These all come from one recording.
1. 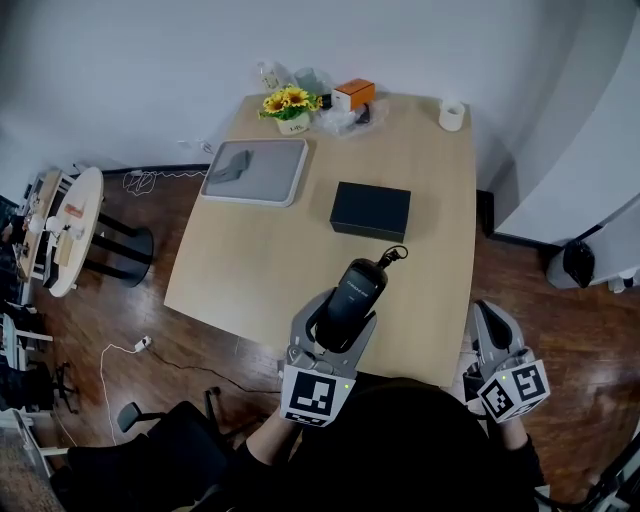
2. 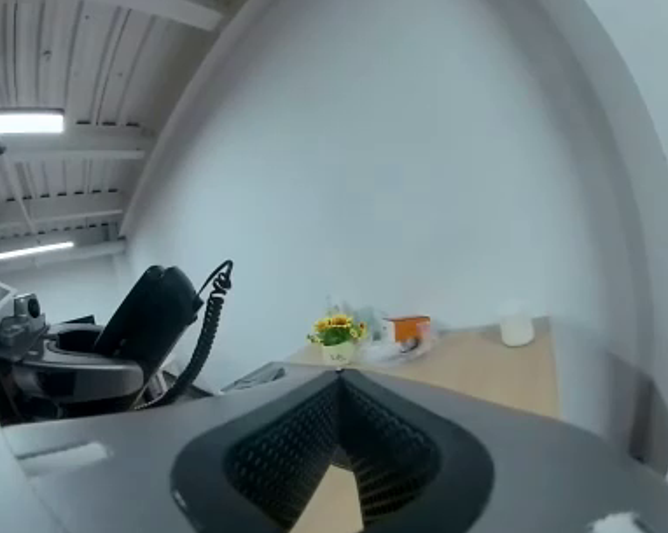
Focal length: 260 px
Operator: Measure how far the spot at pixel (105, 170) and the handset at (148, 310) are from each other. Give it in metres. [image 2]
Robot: approximately 3.86m
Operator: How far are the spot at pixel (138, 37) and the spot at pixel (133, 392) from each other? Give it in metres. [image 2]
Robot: approximately 2.38m
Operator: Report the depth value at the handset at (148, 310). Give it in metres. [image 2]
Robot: approximately 0.20m
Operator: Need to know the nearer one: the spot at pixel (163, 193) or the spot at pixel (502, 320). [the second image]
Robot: the spot at pixel (502, 320)
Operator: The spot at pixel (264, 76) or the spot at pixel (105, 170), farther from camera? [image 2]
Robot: the spot at pixel (105, 170)
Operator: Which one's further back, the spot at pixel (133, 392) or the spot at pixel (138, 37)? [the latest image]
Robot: the spot at pixel (138, 37)
